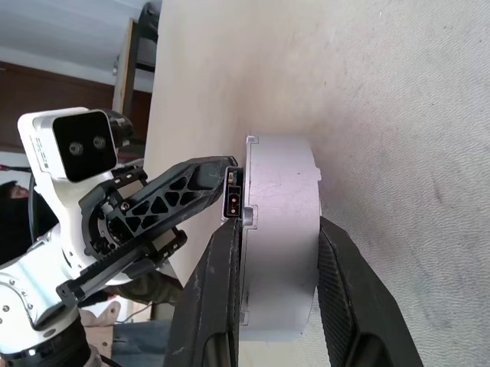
[request] Edge to edge, how wide is the housing at x=279, y=230? Report lengths in centimeters.
[reply] 2.2 cm
[request] The housing at x=279, y=230 — how long is it? Report lengths in centimeters.
[reply] 7.1 cm
[request] What's the depth to the housing at x=279, y=230? Report lengths in centimeters.
[reply] 8.8 cm
